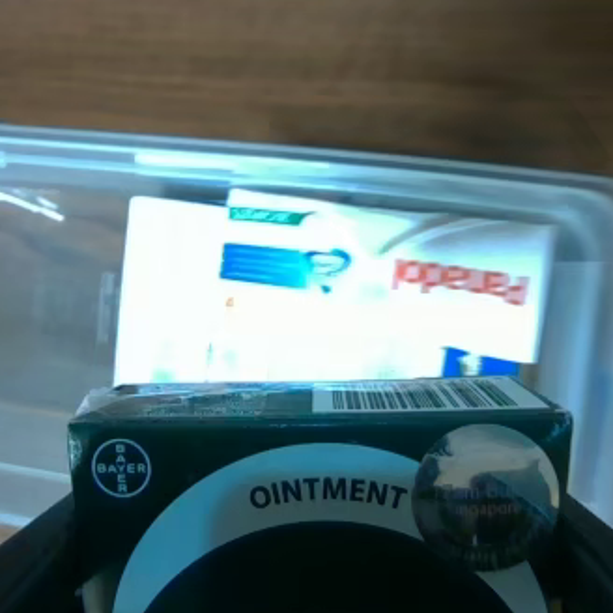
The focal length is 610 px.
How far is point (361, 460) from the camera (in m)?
0.072
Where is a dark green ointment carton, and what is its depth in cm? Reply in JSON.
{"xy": [314, 514], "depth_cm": 7.2}
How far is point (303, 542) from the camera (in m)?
0.073
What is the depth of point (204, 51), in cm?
27.9
